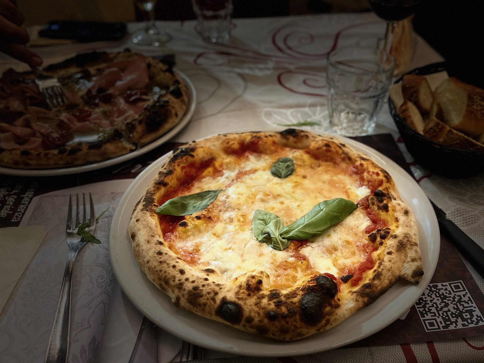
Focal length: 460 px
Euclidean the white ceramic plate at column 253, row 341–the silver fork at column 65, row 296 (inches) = 7.7
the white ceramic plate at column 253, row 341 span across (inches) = 11.7
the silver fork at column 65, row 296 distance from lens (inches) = 17.9
